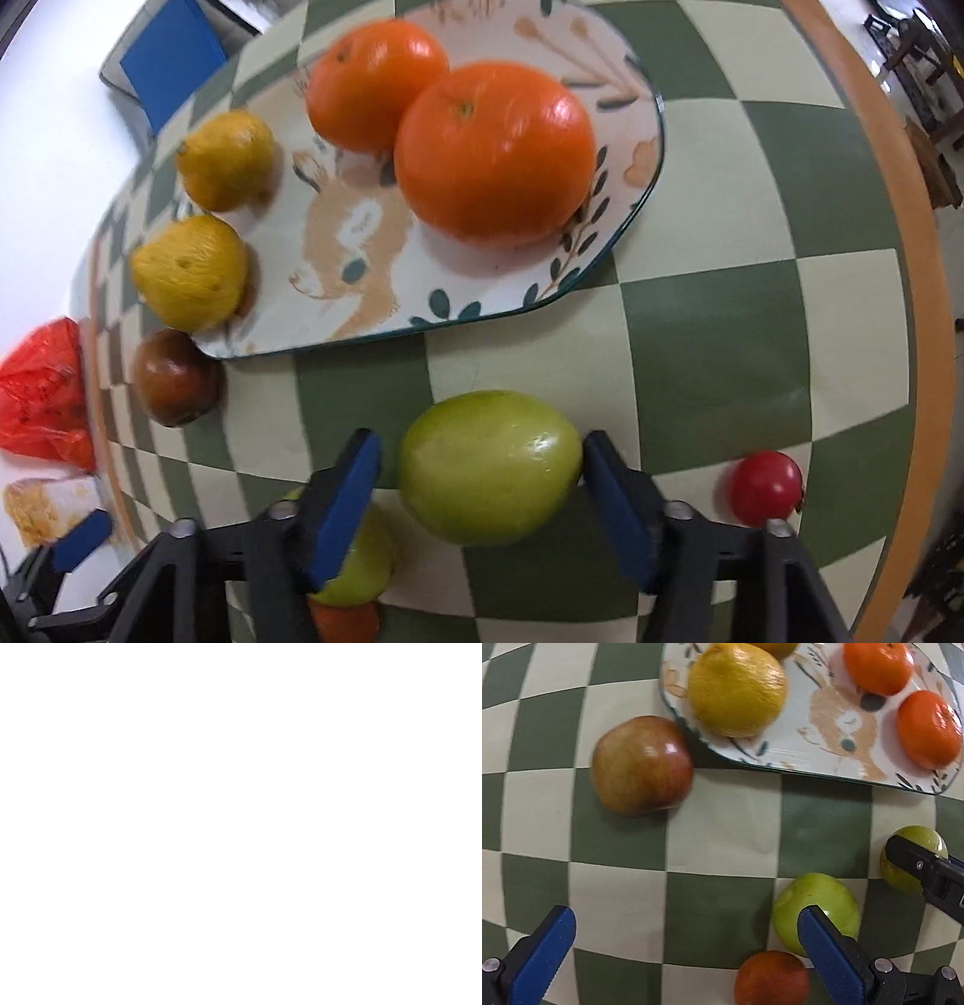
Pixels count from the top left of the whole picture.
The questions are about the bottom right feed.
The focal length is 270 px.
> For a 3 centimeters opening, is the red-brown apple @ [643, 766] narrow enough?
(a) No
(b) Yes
a
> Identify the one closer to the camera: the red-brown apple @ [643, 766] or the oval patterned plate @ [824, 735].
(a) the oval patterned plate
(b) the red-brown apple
b
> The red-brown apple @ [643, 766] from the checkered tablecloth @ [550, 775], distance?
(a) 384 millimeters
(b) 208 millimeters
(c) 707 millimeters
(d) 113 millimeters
d
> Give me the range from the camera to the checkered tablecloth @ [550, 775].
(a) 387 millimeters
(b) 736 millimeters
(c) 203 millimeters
c
